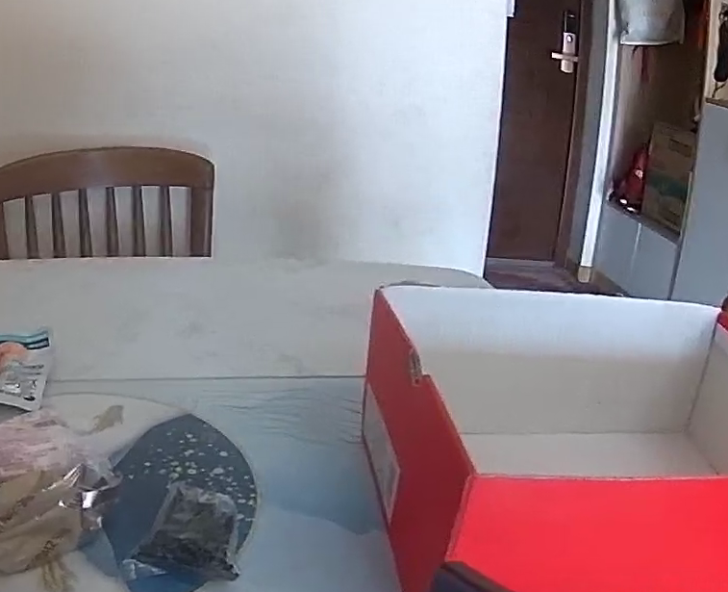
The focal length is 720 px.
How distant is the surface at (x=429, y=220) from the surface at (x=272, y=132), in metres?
Taking depth into account, the surface at (x=272, y=132) and the surface at (x=429, y=220) are 0.39 m apart.

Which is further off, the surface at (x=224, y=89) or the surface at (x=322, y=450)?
Depth comparison of the surface at (x=224, y=89) and the surface at (x=322, y=450): the farther is the surface at (x=224, y=89).

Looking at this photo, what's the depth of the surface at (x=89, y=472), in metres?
The depth of the surface at (x=89, y=472) is 0.39 m.

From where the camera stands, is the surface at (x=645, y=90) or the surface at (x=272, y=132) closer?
When the surface at (x=645, y=90) and the surface at (x=272, y=132) are compared by distance to the camera, the closer is the surface at (x=272, y=132).

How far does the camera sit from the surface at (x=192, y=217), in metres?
From the viewpoint of this photo, the surface at (x=192, y=217) is 1.38 m away.

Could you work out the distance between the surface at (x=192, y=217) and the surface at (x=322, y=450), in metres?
The surface at (x=192, y=217) and the surface at (x=322, y=450) are 0.99 m apart.

